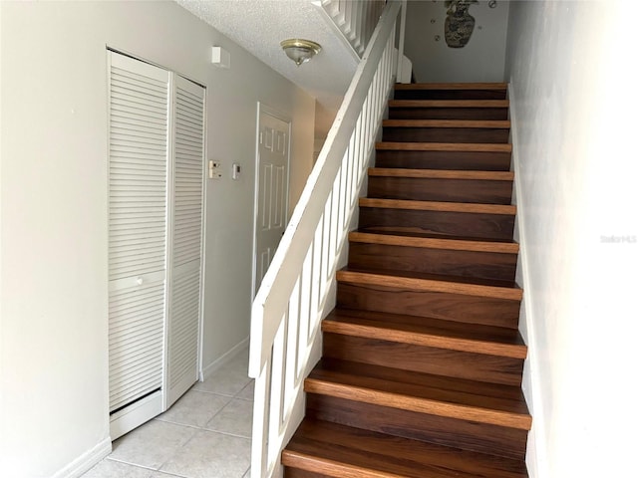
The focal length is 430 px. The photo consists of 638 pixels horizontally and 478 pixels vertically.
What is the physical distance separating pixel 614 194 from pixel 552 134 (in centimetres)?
72

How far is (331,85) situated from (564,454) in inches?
135

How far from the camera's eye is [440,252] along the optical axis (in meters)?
2.16

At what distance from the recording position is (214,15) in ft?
7.97

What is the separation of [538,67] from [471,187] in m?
0.71

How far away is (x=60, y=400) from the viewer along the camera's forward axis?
1.77m

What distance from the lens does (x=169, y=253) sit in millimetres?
2375

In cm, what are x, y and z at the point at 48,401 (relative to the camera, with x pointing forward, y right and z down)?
(172, -108, 65)

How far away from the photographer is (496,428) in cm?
154

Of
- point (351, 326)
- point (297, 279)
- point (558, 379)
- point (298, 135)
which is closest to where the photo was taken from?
point (558, 379)

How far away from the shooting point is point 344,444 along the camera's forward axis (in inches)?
62.6

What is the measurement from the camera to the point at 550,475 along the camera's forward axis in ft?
4.12

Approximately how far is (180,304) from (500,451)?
6.02 ft

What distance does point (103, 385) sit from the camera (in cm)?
199

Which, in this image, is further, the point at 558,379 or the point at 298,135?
the point at 298,135

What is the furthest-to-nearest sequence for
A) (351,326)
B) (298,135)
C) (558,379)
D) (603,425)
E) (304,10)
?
(298,135)
(304,10)
(351,326)
(558,379)
(603,425)

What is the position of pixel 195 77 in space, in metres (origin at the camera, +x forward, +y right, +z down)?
(2.51, -0.72, -0.95)

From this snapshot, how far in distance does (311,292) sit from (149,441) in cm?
123

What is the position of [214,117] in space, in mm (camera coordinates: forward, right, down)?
(2770, -672, -788)

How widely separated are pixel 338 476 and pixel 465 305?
0.92 m

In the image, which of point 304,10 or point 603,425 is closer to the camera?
point 603,425

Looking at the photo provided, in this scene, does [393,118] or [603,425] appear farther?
[393,118]

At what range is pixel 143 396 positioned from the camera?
7.53 feet
